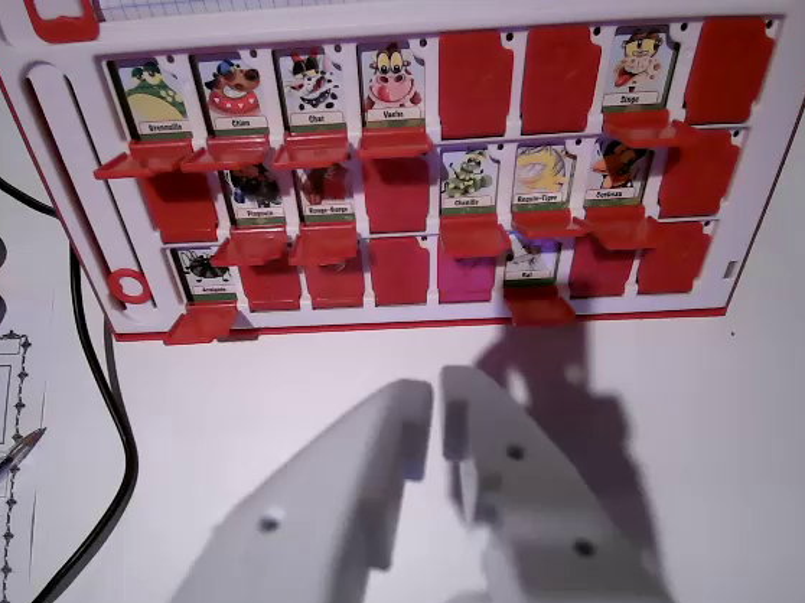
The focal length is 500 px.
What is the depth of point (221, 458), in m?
0.253
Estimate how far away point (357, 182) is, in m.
0.212
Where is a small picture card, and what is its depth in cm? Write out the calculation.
Pixel: (390, 71)
Opposite edges: (362, 85), (423, 83)
Size in the image = √((423 − 362)² + (85 − 83)²) = 61 px
Actual size ≈ 2.3 cm
Distance from the camera = focal length × actual size ÷ size in the image = 500 × 2.3 ÷ 61 = 18.9 cm
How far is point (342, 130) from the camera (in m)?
0.203
